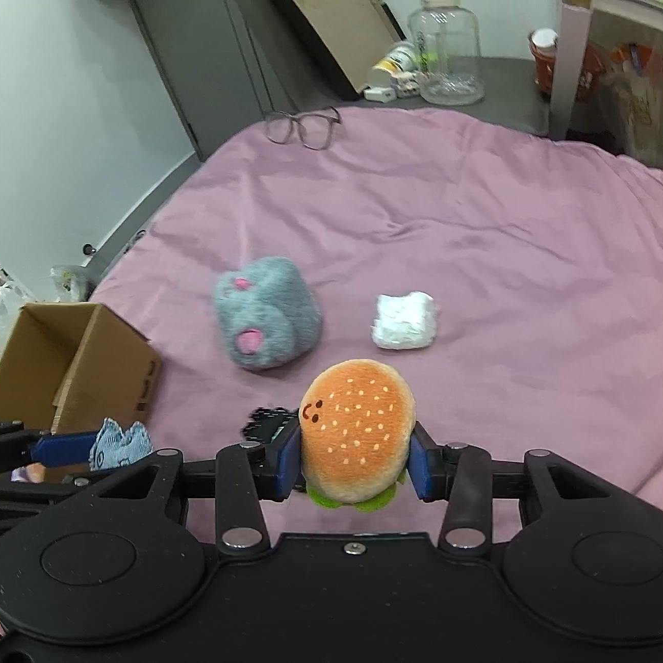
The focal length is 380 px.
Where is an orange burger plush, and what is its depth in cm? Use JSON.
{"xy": [356, 419], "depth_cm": 12.4}
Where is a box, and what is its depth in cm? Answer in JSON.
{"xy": [98, 383], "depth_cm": 24.4}
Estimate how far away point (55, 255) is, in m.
1.04
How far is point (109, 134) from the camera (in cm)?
105.4
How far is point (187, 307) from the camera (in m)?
0.36
